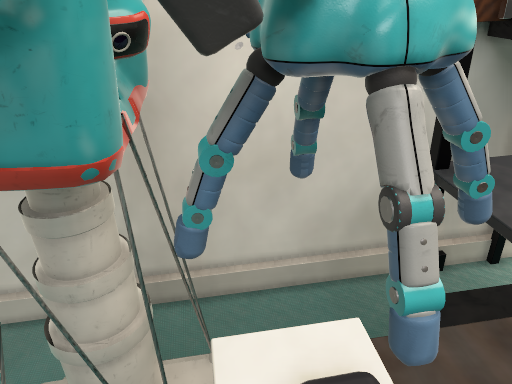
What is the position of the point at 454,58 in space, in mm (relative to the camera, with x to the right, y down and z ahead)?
(69, -46, 139)

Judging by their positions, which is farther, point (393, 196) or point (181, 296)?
point (181, 296)

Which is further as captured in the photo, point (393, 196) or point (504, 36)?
point (504, 36)

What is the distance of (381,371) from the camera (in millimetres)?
300

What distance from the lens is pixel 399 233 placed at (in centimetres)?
12.4

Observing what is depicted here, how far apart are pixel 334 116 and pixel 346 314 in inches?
26.38

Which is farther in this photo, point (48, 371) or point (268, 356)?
point (48, 371)

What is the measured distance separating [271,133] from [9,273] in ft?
3.256

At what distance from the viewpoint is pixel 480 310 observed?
67.4 centimetres

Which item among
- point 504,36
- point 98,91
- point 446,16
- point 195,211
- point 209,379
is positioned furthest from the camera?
point 504,36

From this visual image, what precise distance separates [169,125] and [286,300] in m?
0.737

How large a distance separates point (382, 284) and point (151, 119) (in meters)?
1.014

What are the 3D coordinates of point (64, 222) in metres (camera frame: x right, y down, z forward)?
(-0.257, 0.041, 0.537)

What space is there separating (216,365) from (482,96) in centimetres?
134.9

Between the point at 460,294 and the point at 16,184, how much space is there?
27.60 inches

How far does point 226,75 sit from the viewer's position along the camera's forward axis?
1.160 meters

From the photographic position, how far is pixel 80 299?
584 mm

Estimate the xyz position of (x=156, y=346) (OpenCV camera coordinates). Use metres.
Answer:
(-0.136, 0.211, 0.546)

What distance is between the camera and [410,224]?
0.401 ft

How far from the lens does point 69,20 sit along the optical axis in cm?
30.7

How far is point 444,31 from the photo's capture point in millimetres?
123

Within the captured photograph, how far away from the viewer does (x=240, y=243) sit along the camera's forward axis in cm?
143.3

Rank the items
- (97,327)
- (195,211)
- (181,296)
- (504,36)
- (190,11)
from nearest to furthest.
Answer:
(190,11)
(195,211)
(97,327)
(504,36)
(181,296)
